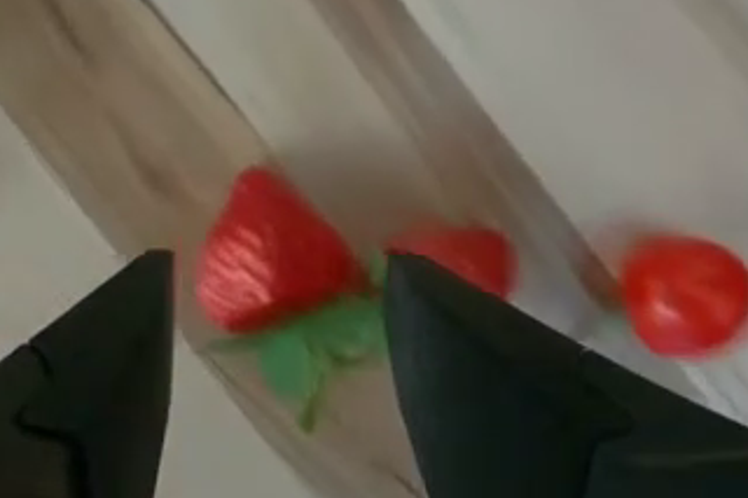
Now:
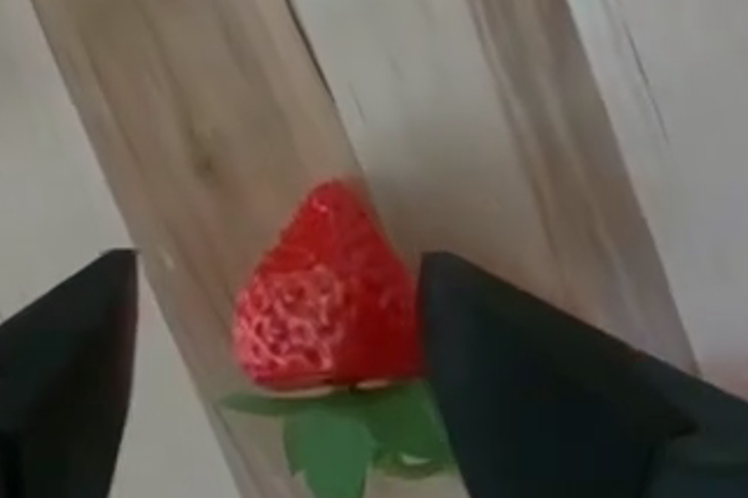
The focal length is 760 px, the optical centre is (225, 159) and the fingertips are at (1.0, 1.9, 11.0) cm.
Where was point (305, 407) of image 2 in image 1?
[264, 333]
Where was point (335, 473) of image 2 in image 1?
[297, 375]
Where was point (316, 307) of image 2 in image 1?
[249, 256]
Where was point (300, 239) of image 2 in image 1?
[233, 214]
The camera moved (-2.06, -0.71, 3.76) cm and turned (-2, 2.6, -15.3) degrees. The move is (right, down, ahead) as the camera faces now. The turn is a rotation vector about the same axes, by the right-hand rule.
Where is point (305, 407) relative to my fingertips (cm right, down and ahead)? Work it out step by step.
Same point in image 1: (264, 333)
Lens distortion: small
With the camera's turn undone = (264, 333) rotated by (2, -2.6, 15.3) degrees = (186, 305)
Shift in x = 186 - 305 = -119 px
Pixels from centre = 186 - 225 = -39 px
Depth = (focal length * move right - pixels from centre * move ahead) / shift = (760 * (-2.06) - (-39) * 3.76) / (-119) = (-1565.6 - (-146.64)) / (-119) = -1418.96 / (-119) = 11.9 cm
Right of the camera = (x - centre x) * depth / focal length = (305 - 225) * 11.9 / 760 = 1.3 cm
Down from the camera = (y - centre y) * depth / focal length = (407 - 159) * 11.9 / 760 = 3.9 cm
From the fingertips = (right, down, depth) - fingertips = (1.3, 3.9, 11.9) - (1.0, 1.9, 11.0) = (0.3, 2.0, 0.9) cm
Would the fingertips close on that exact spot? no
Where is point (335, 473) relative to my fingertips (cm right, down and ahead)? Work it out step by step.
Same point in image 1: (297, 375)
Lens distortion: small
With the camera's turn undone = (297, 375) rotated by (2, -2.6, 15.3) degrees = (207, 353)
Shift in x = 207 - 335 = -128 px
Pixels from centre = 207 - 225 = -18 px
Depth = (focal length * move right - pixels from centre * move ahead) / shift = (760 * (-2.06) - (-18) * 3.76) / (-128) = (-1565.6 - (-67.68)) / (-128) = -1497.92 / (-128) = 11.7 cm
Right of the camera = (x - centre x) * depth / focal length = (335 - 225) * 11.7 / 760 = 1.7 cm
Down from the camera = (y - centre y) * depth / focal length = (473 - 159) * 11.7 / 760 = 4.8 cm
From the fingertips = (right, down, depth) - fingertips = (1.7, 4.8, 11.7) - (1.0, 1.9, 11.0) = (0.7, 2.9, 0.7) cm
Would the fingertips close on that exact spot? no
